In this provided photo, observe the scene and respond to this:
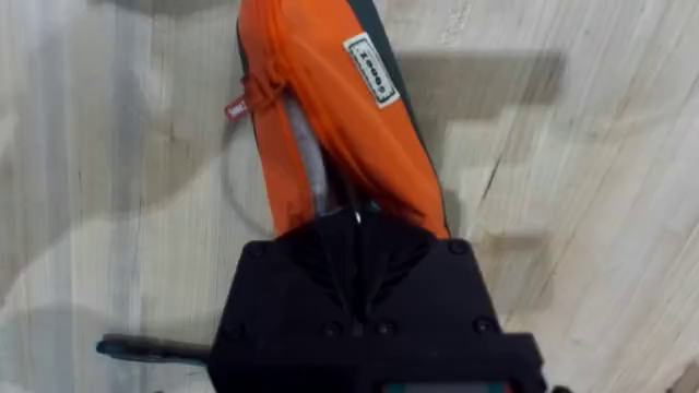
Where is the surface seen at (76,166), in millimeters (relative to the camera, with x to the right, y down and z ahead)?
(-193, -17, 277)

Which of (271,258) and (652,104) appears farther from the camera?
(652,104)

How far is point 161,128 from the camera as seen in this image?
0.864 feet

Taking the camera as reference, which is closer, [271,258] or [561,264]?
[271,258]

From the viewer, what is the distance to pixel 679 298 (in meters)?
0.281

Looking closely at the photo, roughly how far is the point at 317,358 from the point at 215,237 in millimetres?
208

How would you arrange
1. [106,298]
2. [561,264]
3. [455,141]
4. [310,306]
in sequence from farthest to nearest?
[106,298] > [561,264] > [455,141] > [310,306]

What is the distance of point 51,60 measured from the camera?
0.829 ft

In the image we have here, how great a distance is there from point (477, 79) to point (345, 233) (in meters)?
0.138

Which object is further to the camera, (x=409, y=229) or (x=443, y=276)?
(x=409, y=229)

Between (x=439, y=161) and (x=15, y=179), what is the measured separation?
29.7cm

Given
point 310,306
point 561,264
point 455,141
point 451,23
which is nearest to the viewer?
point 310,306

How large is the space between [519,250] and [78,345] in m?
0.361

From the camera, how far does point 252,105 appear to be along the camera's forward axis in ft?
0.617

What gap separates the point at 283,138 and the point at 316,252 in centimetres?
6.1

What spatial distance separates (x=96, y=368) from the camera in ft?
1.118

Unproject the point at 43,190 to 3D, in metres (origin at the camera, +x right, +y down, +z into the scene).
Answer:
(-0.223, 0.000, 0.285)

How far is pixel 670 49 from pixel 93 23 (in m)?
0.340

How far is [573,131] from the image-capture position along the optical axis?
24.6cm

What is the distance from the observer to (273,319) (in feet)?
0.394

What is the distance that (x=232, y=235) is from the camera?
287 millimetres

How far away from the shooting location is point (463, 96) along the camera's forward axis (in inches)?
9.59

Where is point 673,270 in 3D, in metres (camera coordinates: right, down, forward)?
(0.219, 0.055, 0.274)
